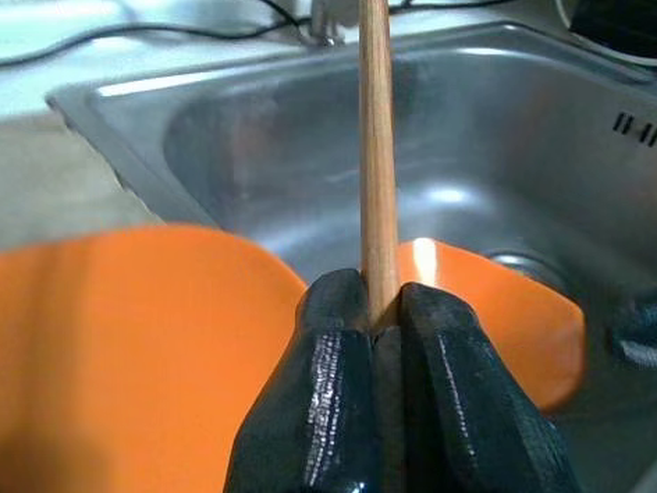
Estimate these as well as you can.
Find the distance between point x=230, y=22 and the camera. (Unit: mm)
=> 518
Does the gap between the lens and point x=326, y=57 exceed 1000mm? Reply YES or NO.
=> NO
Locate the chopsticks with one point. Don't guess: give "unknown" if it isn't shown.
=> x=369, y=106
